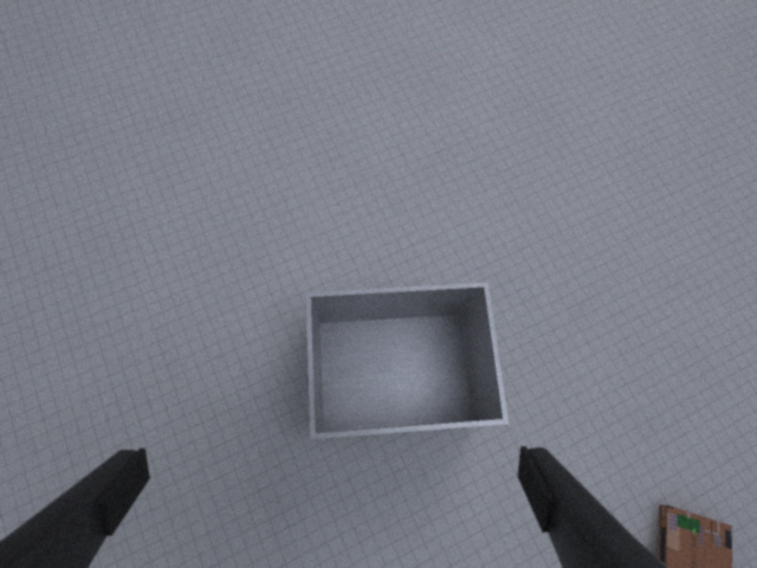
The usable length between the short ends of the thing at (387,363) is 107 mm.
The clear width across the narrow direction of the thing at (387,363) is 79 mm.
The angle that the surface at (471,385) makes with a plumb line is 2°.
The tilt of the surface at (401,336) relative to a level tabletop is 0°.
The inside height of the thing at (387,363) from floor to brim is 76 mm.
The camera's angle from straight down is 17°.
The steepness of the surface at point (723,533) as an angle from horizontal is 9°.
